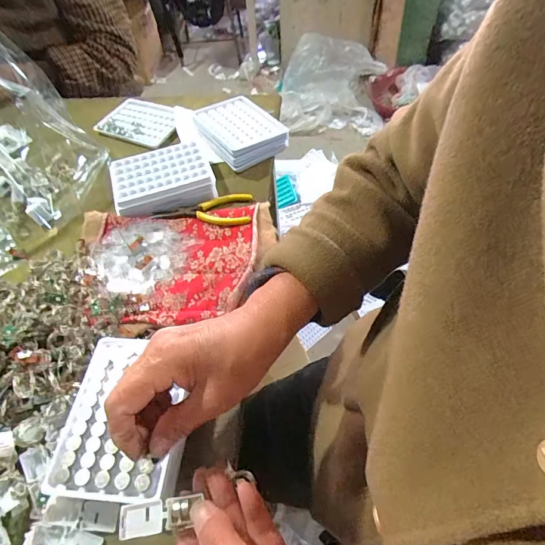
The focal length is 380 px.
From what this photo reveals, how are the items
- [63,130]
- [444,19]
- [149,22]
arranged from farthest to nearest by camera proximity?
[149,22]
[444,19]
[63,130]

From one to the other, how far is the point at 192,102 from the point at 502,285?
2.050ft

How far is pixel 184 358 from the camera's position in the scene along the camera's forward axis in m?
0.24

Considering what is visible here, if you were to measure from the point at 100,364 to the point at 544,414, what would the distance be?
0.33 metres

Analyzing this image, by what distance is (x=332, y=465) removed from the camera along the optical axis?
36.6 cm

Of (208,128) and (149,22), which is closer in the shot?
(208,128)

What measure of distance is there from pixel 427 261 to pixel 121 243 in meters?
0.36

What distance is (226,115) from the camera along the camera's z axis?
1.861 ft

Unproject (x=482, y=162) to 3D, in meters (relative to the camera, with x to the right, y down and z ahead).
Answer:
(0.093, -0.048, 0.168)

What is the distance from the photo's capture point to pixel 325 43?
1.97 meters

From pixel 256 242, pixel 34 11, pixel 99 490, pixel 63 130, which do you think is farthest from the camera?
pixel 34 11

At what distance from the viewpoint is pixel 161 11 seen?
2241 millimetres

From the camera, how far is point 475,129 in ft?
0.55

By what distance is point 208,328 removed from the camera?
0.26 metres

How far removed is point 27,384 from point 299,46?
2.01 metres

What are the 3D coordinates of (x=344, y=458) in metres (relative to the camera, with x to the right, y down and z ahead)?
(0.067, 0.173, 0.352)

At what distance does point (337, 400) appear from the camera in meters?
0.42

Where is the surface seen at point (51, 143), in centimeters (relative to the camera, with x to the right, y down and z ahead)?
(-35.8, -20.9, 61.7)

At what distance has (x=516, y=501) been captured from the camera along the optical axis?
15.4 cm

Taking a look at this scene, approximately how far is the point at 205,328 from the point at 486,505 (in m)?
0.18

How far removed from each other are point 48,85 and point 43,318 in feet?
1.23

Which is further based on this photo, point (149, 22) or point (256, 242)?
point (149, 22)

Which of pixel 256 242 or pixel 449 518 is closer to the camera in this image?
pixel 449 518
